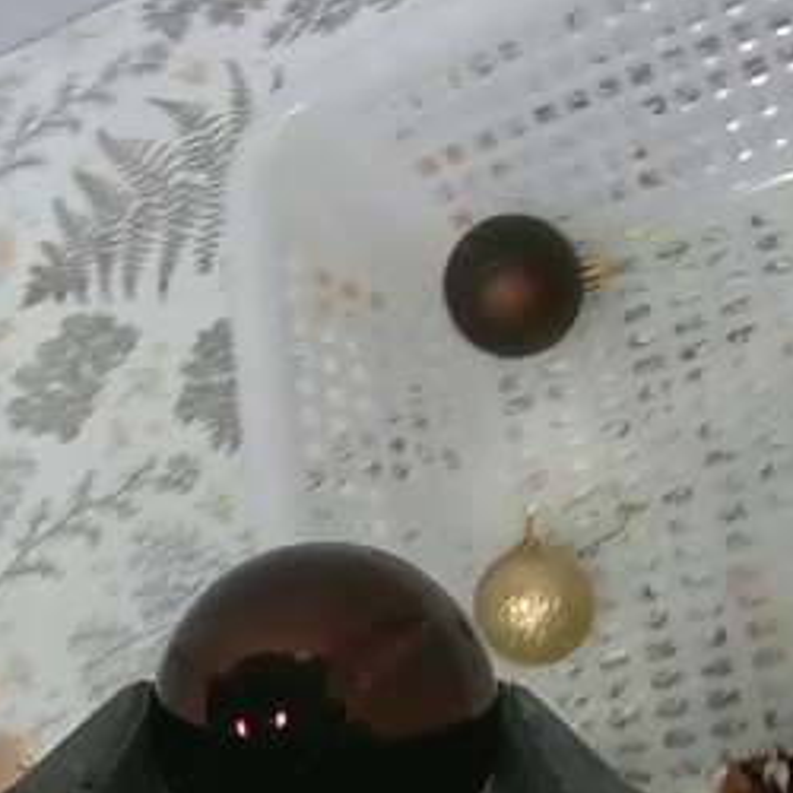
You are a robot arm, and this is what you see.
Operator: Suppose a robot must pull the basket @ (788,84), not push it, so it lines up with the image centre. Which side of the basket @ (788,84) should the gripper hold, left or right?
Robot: left
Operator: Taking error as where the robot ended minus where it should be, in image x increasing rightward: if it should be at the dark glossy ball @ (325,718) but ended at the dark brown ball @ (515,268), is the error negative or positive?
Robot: positive
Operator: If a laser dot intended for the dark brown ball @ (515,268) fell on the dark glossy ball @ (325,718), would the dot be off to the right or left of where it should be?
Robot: left
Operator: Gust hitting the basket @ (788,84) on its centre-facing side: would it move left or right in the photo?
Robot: right
